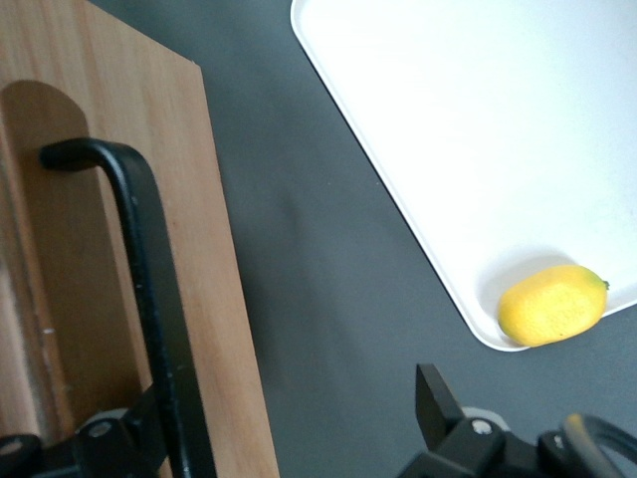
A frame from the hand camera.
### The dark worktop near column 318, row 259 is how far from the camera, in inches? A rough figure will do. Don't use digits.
Fifteen inches.

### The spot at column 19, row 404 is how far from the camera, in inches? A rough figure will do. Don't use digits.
Four inches.

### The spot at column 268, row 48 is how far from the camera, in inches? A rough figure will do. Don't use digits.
Fifteen inches.

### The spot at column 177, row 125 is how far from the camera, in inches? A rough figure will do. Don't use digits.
Eight inches.

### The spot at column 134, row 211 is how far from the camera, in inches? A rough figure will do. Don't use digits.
Four inches.

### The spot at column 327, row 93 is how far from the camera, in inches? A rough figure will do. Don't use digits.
Fourteen inches.

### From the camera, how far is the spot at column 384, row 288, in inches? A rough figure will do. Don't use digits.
Fifteen inches.

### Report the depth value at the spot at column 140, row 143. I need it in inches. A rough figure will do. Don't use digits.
Seven inches.

